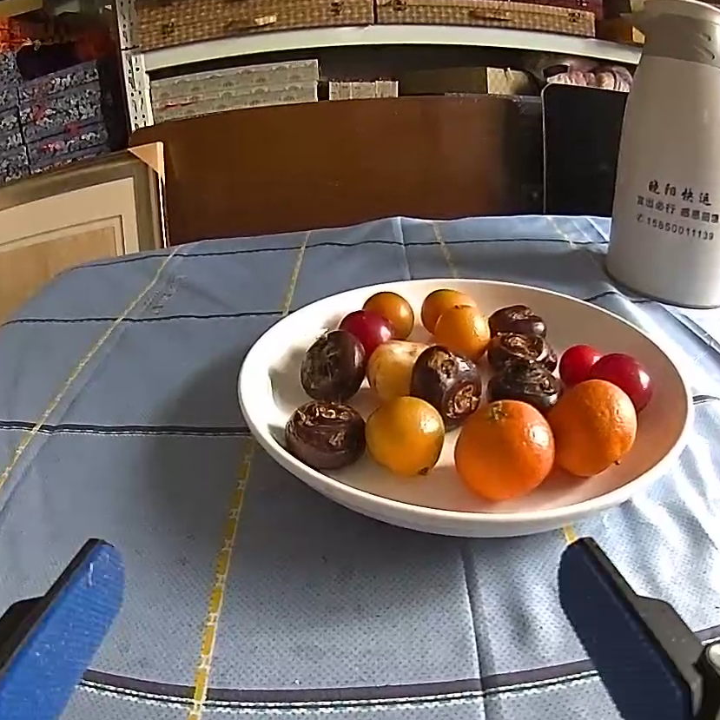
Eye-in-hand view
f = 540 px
In image coordinates, must the white thermos jug move up or down to reach the orange at pixel (504, 453)?
[A] up
[B] down
[B] down
In the photo, is the white thermos jug right or left of the orange at pixel (504, 453)?
[A] right
[B] left
[A] right
Would you say the orange at pixel (504, 453) is farther from the viewer than the white plate at pixel (277, 371), or closer to the viewer?
[A] closer
[B] farther
[A] closer
The white plate at pixel (277, 371): which way does the white thermos jug have to move to get there, right or left?
[A] left
[B] right
[A] left
Does the orange at pixel (504, 453) come in wider than 11 cm?
[A] Yes
[B] No
[B] No
The white thermos jug is fixed. To meet it, should the orange at pixel (504, 453) go farther from the camera or closer to the camera? Select one of those two.
[A] farther
[B] closer
[A] farther
Ignoring horizontal offset, is the white plate at pixel (277, 371) down or up from the white thermos jug in the frame?
[A] up
[B] down
[B] down
